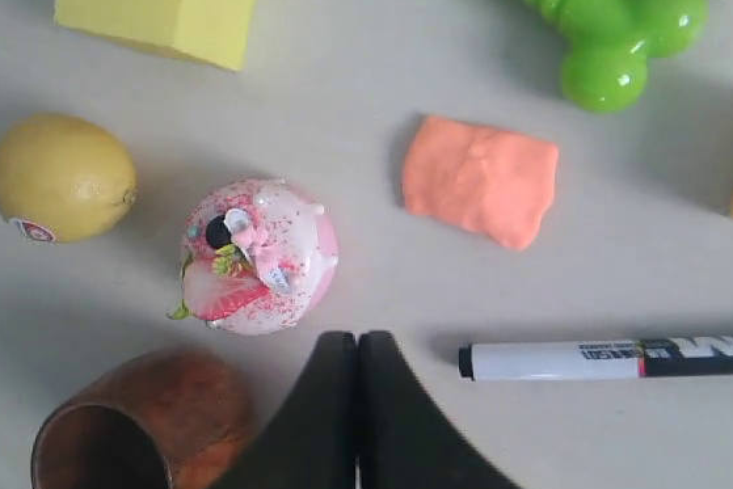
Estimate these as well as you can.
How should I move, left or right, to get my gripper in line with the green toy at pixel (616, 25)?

Should be right.

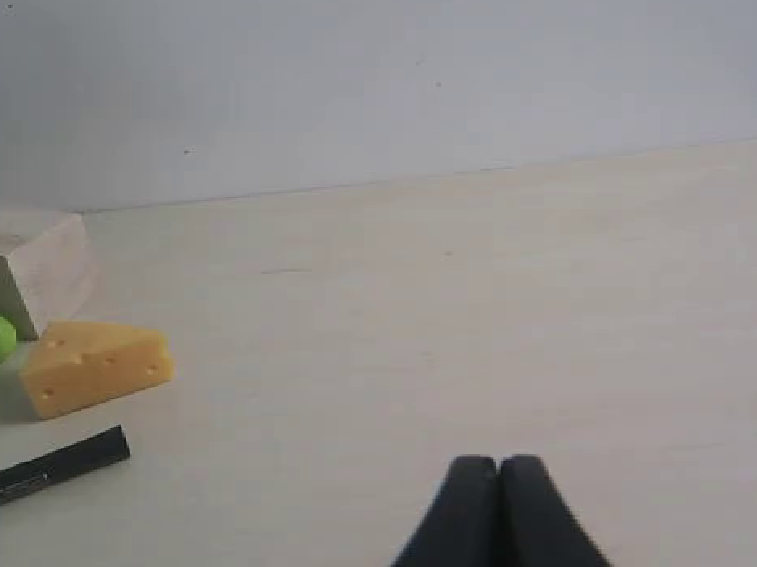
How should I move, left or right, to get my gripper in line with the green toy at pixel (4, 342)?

Should be left.

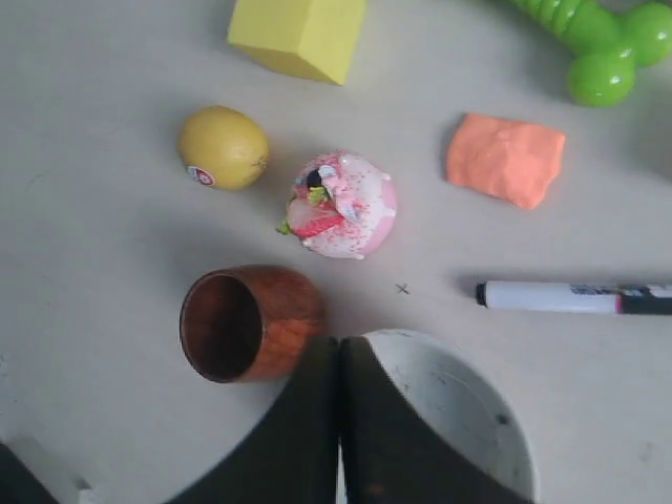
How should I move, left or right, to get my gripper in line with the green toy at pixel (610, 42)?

Should be right.

